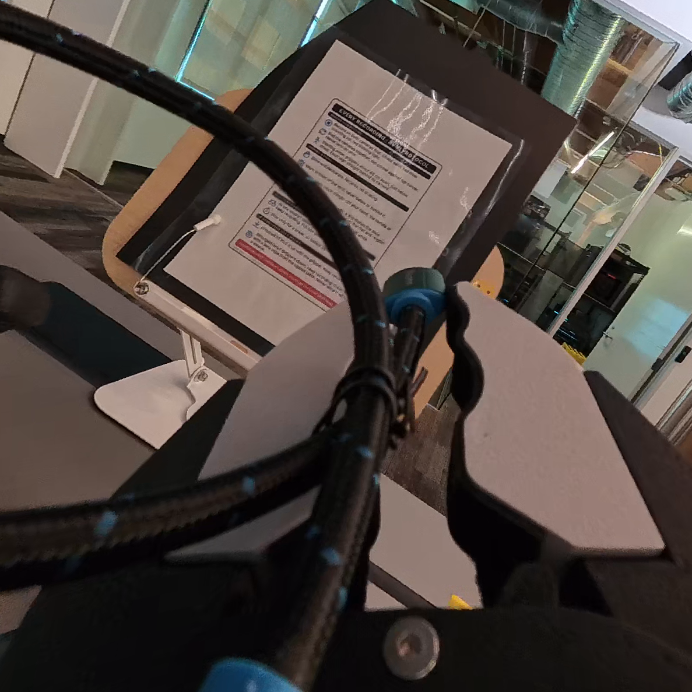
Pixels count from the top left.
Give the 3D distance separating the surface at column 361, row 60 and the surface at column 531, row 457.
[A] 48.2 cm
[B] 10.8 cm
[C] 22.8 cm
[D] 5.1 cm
A
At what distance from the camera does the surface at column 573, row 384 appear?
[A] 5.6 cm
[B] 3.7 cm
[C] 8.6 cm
C
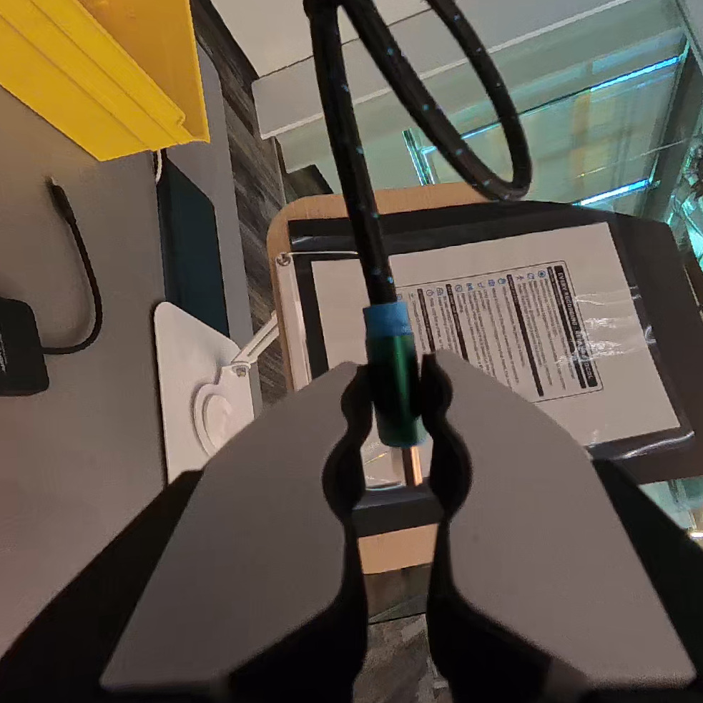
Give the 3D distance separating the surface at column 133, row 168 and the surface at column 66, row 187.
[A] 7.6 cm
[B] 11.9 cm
B
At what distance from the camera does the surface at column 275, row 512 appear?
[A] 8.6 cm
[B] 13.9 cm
A
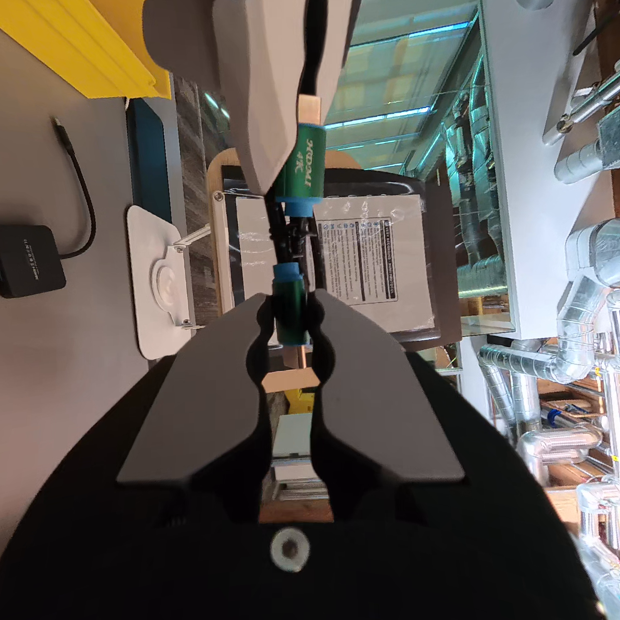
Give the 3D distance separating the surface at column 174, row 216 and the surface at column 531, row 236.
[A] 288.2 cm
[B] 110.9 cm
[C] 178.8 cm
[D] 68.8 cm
A
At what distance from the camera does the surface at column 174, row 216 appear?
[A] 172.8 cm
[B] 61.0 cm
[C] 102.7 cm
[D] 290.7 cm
B
